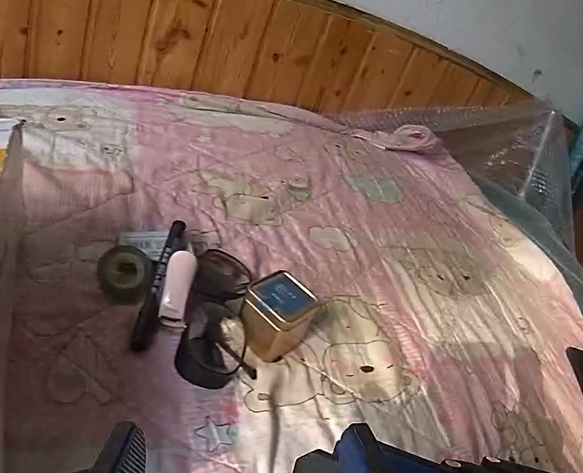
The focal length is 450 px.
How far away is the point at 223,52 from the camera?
2.258 ft

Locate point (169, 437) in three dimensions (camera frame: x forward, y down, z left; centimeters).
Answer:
(27.5, 13.6, 8.3)

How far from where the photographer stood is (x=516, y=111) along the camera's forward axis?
905 millimetres

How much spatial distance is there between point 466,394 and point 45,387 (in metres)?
0.386

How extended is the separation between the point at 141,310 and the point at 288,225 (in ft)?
0.756

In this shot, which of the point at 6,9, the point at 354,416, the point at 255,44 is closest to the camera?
the point at 354,416

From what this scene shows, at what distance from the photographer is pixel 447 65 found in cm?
81.3

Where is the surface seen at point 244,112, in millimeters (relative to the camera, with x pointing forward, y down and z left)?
(742, -213, 76)

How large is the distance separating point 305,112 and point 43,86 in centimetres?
45.0

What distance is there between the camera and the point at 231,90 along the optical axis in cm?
73.8

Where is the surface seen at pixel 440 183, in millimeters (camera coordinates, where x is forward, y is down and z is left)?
(810, -107, -280)

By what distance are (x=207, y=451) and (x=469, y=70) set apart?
857mm

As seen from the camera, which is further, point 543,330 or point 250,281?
point 543,330

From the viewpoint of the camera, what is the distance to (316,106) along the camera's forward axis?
31.73 inches

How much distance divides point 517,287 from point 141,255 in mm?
548

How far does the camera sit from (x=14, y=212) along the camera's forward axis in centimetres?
29.9

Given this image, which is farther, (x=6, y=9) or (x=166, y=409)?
(x=6, y=9)

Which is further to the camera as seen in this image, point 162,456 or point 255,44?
point 255,44

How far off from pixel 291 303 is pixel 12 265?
0.222 m

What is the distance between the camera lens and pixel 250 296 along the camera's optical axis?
0.351 meters

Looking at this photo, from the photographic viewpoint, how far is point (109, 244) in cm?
40.1

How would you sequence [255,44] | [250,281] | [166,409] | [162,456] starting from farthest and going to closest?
[255,44] → [250,281] → [166,409] → [162,456]

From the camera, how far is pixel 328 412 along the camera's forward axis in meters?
0.339
